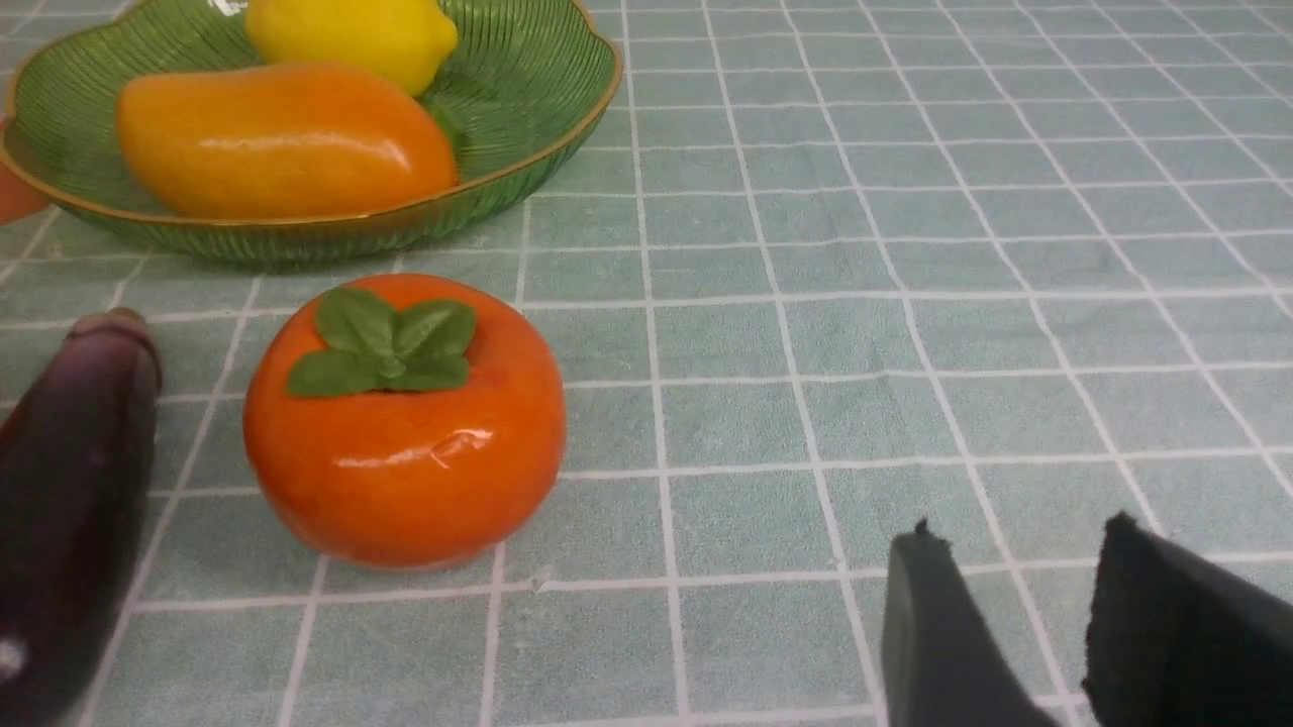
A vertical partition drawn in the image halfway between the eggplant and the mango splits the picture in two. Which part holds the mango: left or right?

Right.

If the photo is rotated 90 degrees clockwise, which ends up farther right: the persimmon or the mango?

The mango.

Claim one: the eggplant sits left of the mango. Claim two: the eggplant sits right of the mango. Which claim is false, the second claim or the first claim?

The second claim.

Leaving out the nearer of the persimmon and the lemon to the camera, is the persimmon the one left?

No.

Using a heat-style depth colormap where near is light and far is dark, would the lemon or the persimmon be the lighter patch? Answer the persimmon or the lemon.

The persimmon.

